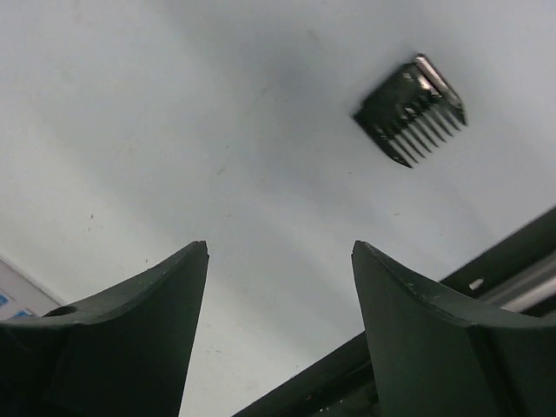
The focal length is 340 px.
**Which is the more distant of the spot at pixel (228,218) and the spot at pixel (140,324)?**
The more distant is the spot at pixel (228,218).

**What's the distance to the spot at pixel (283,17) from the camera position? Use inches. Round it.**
About 8 inches from the camera.

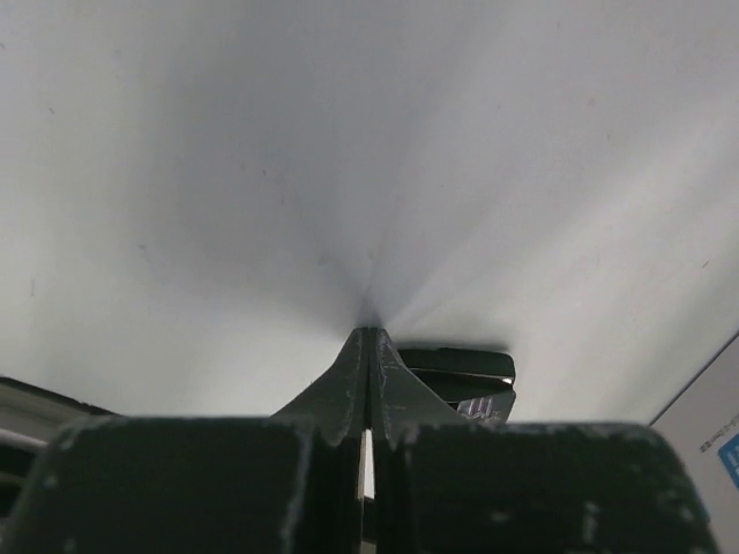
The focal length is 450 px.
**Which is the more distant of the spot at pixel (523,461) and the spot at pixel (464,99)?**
The more distant is the spot at pixel (464,99).

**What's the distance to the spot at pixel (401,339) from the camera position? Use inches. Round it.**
About 6 inches from the camera.

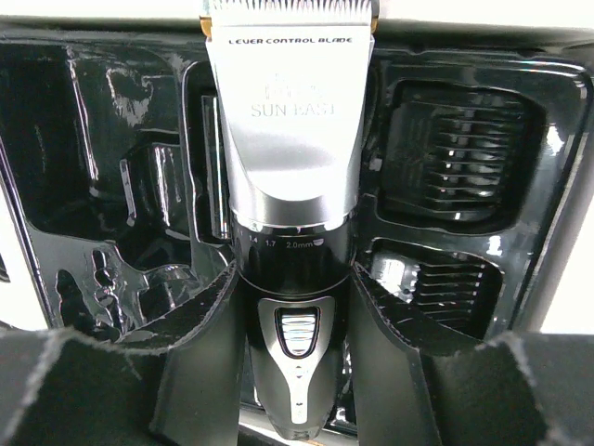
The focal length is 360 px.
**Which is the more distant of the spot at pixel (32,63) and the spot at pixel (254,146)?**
The more distant is the spot at pixel (32,63).

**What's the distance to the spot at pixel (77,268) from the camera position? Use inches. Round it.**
About 8 inches from the camera.

